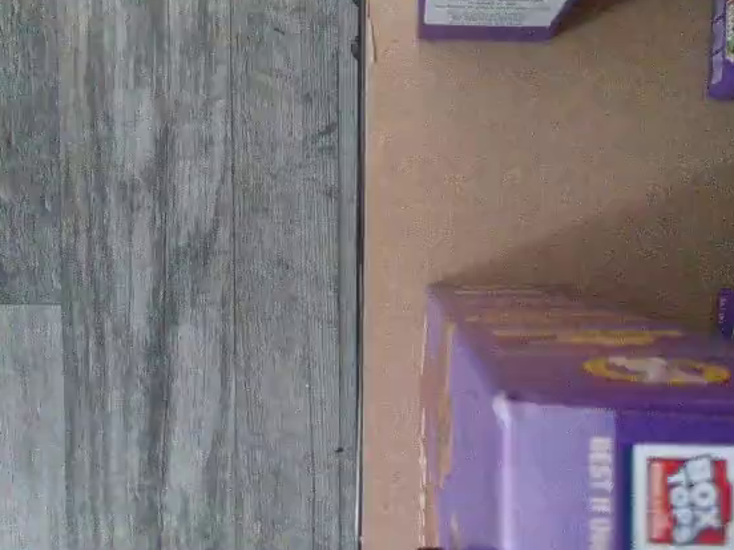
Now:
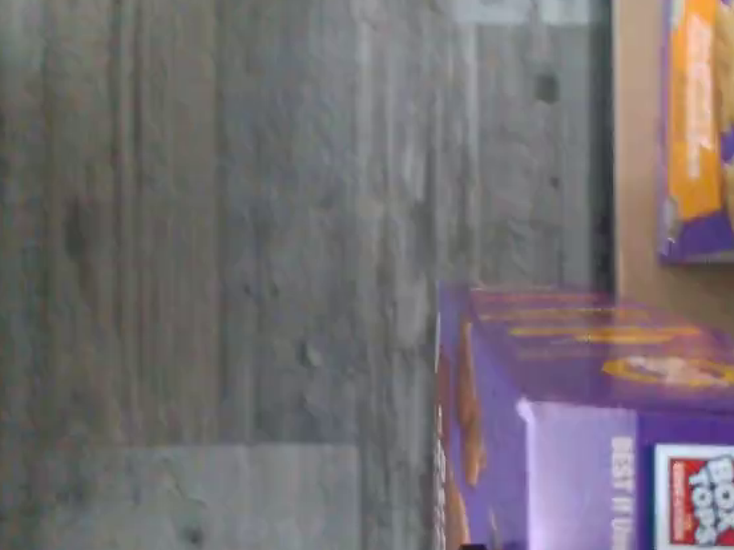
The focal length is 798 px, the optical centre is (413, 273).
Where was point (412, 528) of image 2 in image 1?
[135, 410]
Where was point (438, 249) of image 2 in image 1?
[164, 46]
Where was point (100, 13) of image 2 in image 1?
out of view
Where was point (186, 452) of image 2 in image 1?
out of view
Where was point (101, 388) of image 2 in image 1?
out of view
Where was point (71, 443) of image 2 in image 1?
out of view
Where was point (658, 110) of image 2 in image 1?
out of view
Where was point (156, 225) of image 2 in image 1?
out of view
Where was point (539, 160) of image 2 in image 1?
out of view
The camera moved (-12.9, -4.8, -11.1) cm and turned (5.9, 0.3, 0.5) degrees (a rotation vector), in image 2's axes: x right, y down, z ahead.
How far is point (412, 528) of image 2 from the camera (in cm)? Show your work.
Same point in image 1: (135, 410)
Lens distortion: small
Corrected for the turn = (135, 410) rotated by (-5.9, -0.3, -0.5) degrees = (125, 499)
Parallax in x = 125 − 412 = -287 px
Pixels from centre = 125 − 413 = -288 px
Depth = (focal length × move right − pixels from centre × move ahead) ÷ parallax = (798 × (-12.9) − (-288) × (-11.1)) ÷ (-287) = (-10294.2 − 3196.8) ÷ (-287) = -13491 ÷ (-287) = 47.0 cm
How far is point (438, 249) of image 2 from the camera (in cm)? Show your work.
Same point in image 1: (164, 46)
Lens distortion: small
Corrected for the turn = (164, 46) rotated by (-5.9, -0.3, -0.5) degrees = (164, 134)
Parallax in x = 164 − 438 = -274 px
Pixels from centre = 164 − 413 = -249 px
Depth = (focal length × move right − pixels from centre × move ahead) ÷ parallax = (798 × (-12.9) − (-249) × (-11.1)) ÷ (-274) = (-10294.2 − 2763.9) ÷ (-274) = -13058.1 ÷ (-274) = 47.7 cm
